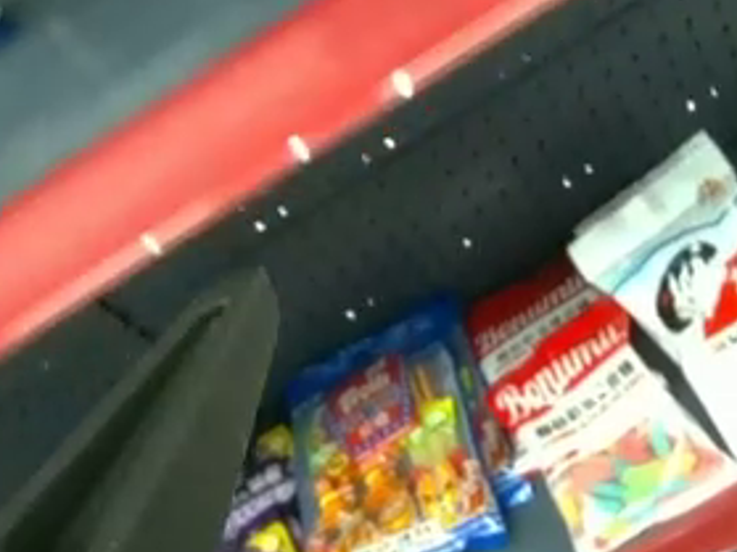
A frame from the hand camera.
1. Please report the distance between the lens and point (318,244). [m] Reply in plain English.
Seen from the camera, point (318,244) lies at a depth of 0.710m.
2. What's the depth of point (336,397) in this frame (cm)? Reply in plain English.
Point (336,397) sits 73.2cm from the camera.
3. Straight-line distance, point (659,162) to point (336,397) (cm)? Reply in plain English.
The distance of point (659,162) from point (336,397) is about 33.3cm.
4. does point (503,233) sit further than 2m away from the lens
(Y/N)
N
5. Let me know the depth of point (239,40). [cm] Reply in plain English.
The z-distance from the camera to point (239,40) is 29.9cm.
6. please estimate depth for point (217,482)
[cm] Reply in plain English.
Looking through the camera, point (217,482) is about 10.9cm away.
